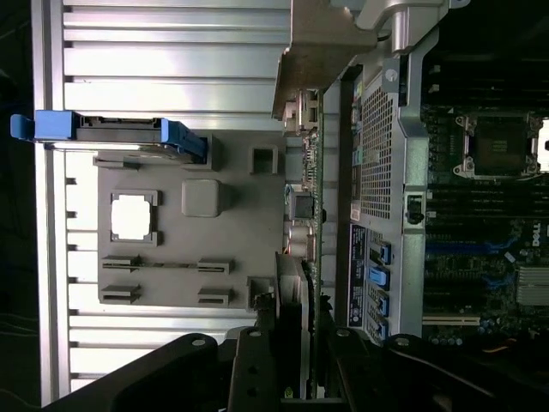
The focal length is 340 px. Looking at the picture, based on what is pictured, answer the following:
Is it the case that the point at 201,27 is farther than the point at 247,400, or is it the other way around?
the point at 201,27

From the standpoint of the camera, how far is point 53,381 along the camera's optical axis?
0.417 meters

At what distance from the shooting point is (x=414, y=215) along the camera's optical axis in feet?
0.757

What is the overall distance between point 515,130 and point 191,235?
1.273 feet

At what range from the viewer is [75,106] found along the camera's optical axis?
1.303 ft

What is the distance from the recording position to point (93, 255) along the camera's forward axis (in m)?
0.406

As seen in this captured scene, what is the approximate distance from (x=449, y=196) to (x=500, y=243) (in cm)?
8.1

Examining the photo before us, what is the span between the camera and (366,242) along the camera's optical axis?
1.265 feet

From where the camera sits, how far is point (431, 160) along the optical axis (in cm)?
37.8

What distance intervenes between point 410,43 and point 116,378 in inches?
9.92

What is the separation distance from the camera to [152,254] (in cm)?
39.7

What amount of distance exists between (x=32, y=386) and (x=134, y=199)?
1.421 meters

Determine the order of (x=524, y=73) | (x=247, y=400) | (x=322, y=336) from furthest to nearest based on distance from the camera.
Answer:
(x=524, y=73) > (x=322, y=336) > (x=247, y=400)

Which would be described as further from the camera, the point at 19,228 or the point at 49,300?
the point at 19,228

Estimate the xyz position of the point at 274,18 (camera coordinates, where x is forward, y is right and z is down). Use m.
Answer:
(0.388, 0.002, -0.222)

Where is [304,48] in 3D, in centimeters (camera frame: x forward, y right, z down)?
(9.7, 0.9, -4.7)

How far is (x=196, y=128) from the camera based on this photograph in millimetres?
397

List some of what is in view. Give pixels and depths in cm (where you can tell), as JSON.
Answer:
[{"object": "gpu", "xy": [315, 215]}, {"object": "open computer case", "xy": [382, 164], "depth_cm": 27.9}]
